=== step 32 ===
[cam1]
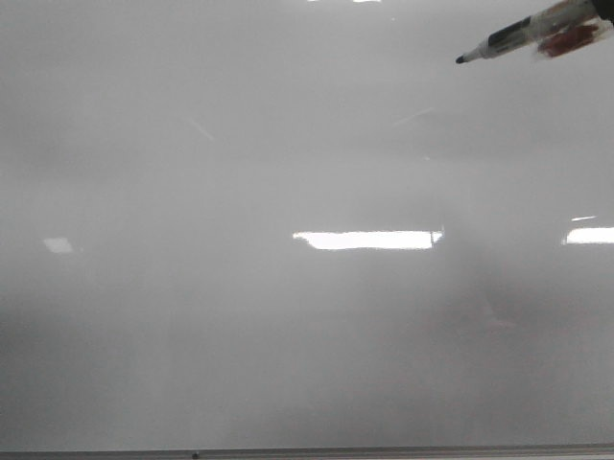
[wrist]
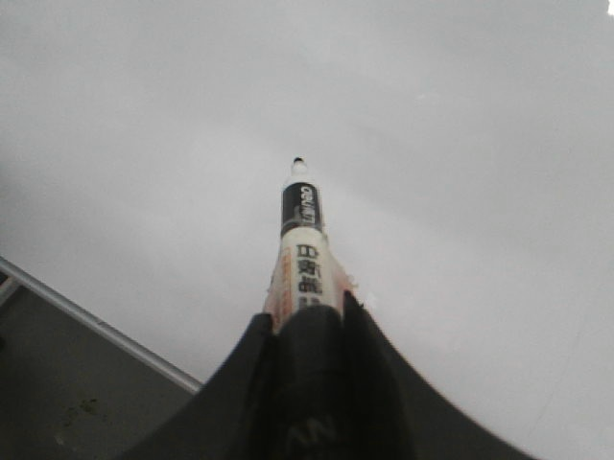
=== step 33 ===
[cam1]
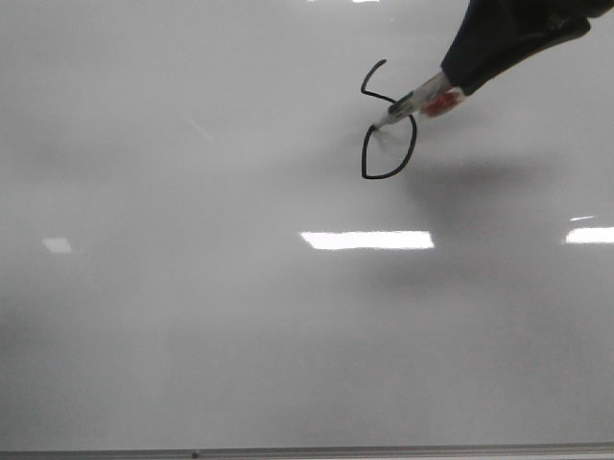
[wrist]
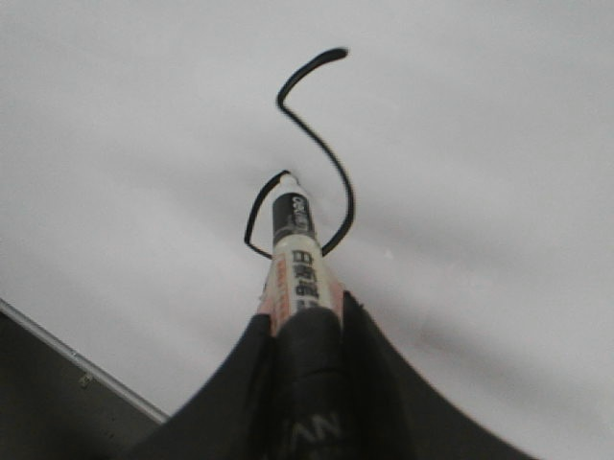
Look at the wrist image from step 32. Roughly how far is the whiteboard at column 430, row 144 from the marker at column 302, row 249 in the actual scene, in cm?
Approximately 15.4 cm.
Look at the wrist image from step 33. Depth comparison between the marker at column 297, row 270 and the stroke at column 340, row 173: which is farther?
The stroke, I'd say.
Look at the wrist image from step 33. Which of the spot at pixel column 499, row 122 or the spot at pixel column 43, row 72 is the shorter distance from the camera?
Going with the spot at pixel column 499, row 122.
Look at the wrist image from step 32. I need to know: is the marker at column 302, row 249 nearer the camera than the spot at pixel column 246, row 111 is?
Yes.
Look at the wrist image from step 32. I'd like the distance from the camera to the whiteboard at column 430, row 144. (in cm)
About 26.4 cm from the camera.
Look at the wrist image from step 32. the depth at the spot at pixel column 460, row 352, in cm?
Around 30.6 cm.
